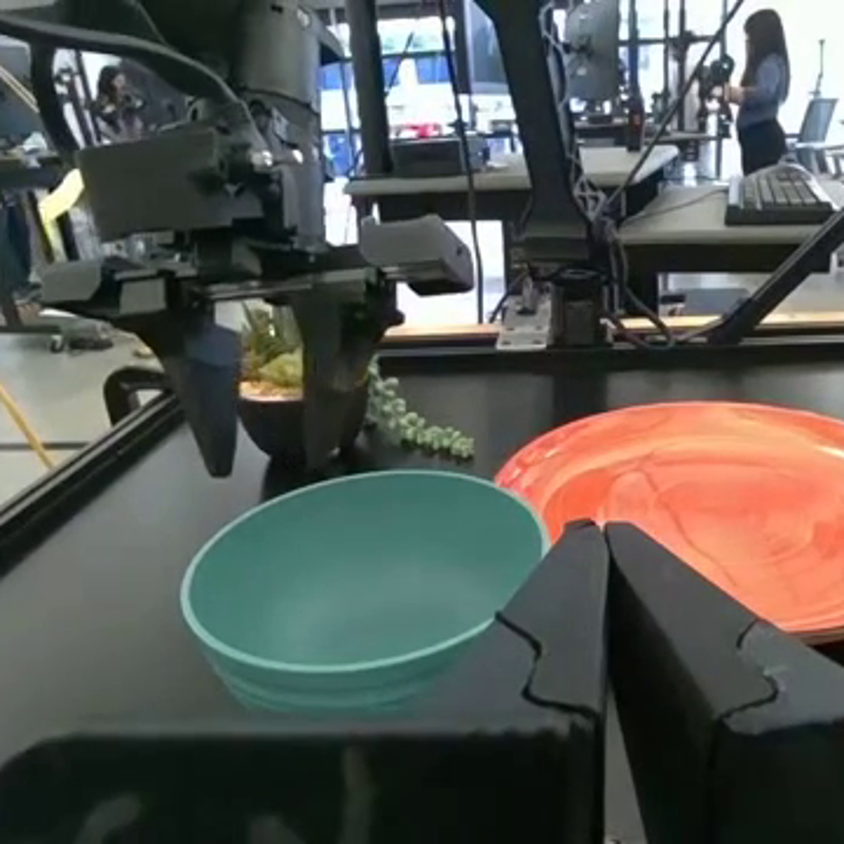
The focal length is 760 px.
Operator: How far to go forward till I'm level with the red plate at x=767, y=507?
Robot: 32.1 cm
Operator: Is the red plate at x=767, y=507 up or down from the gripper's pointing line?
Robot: down
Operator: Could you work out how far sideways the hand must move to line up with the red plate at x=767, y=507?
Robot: right by 12.8 cm
